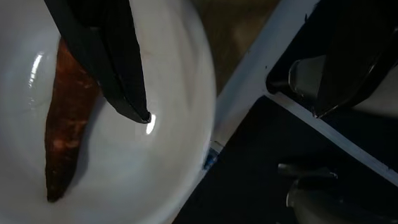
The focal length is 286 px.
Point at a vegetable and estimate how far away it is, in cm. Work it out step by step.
Location: (66, 124)
Endpoints: (47, 119), (85, 125)
Span in pixels = sqrt((85 - 47)^2 + (125 - 119)^2) = 38 px
Real span ≈ 2.2 cm
Distance = focal length * real span / span in pixels = 286 * 2.2 / 38 = 16.6 cm
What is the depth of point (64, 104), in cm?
16.3
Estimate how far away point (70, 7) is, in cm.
5.9
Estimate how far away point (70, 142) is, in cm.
17.1
